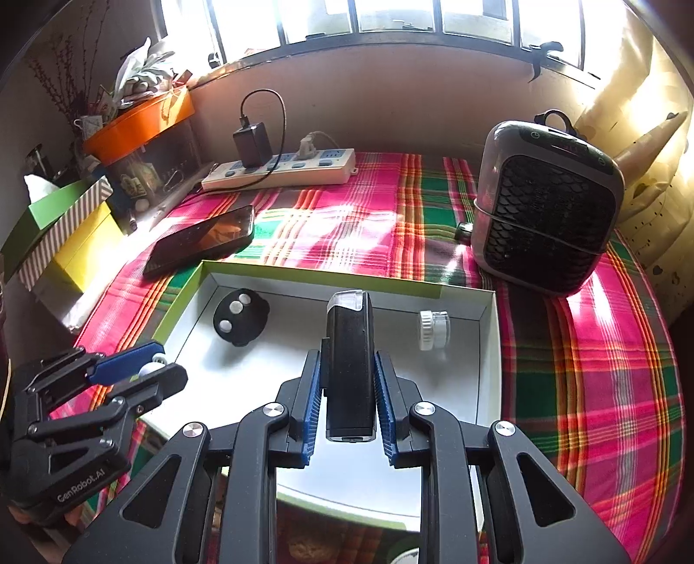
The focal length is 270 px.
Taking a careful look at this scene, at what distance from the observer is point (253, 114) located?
0.43m

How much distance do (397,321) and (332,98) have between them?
0.42 meters

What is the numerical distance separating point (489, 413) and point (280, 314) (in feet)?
0.55

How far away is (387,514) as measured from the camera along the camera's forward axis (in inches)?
4.38

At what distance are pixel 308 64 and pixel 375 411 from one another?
0.52 m

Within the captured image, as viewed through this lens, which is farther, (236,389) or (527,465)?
(236,389)

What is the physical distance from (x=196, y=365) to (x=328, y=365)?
0.15 m

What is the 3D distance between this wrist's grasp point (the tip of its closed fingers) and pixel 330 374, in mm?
28

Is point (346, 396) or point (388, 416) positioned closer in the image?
point (388, 416)

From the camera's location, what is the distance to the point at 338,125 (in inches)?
16.72

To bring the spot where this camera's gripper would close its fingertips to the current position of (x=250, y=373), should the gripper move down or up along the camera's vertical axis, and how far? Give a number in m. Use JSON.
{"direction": "down", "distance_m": 0.024}

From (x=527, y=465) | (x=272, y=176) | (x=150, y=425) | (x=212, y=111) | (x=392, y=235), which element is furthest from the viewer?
(x=212, y=111)

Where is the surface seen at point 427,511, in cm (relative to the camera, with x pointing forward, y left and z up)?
(4.6, -2.0, -5.3)

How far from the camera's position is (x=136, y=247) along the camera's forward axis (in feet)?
1.11

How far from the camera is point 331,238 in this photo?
0.26m

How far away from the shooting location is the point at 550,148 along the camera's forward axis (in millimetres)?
113

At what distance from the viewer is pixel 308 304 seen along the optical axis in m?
0.21

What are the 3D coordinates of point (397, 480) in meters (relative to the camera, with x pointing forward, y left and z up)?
(0.125, -0.031, -0.110)

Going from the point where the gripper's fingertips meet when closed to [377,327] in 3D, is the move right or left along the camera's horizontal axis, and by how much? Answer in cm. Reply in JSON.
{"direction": "right", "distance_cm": 2.2}

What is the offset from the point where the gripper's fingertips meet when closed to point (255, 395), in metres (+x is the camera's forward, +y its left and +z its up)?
(0.041, 0.064, -0.036)

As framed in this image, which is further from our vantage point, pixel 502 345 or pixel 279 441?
pixel 502 345

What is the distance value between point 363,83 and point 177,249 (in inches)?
15.44

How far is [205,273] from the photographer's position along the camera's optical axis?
0.730 ft

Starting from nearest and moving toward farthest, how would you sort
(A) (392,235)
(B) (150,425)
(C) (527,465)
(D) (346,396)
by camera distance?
(C) (527,465) < (D) (346,396) < (B) (150,425) < (A) (392,235)

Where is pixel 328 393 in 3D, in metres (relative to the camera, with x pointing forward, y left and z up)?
(0.098, 0.006, -0.040)

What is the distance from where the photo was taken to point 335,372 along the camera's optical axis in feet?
0.33

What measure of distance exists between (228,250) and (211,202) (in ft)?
0.53
